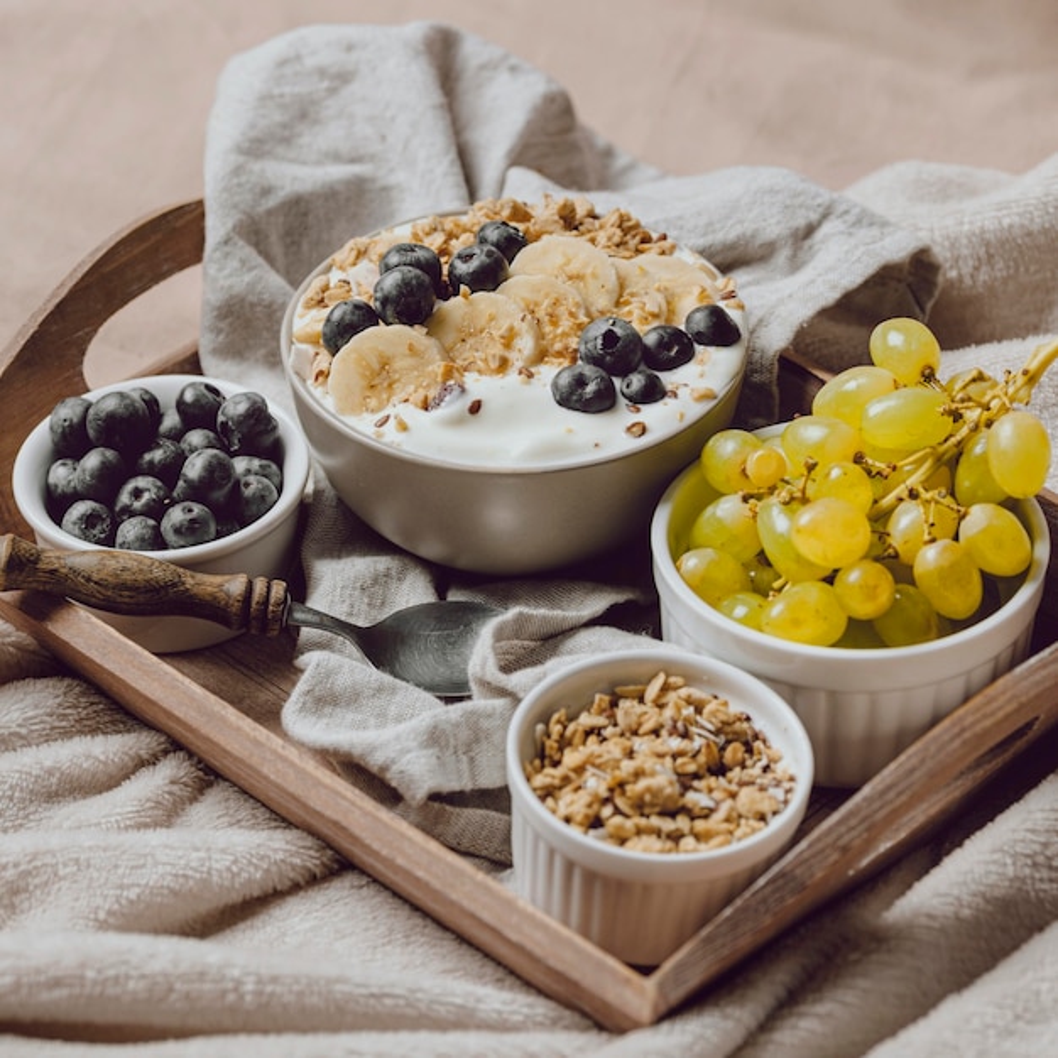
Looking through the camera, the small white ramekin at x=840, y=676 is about 64.7 centimeters away.
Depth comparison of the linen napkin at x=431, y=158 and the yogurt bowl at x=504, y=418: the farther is the linen napkin.
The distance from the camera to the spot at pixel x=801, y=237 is 82.2 centimeters.
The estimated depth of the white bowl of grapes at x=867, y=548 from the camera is 66.1 centimeters.
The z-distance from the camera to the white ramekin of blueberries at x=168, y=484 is 72.4 centimeters.
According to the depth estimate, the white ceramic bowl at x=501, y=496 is 70.2 centimeters from the camera.
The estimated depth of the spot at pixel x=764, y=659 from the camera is 65.2 centimeters.
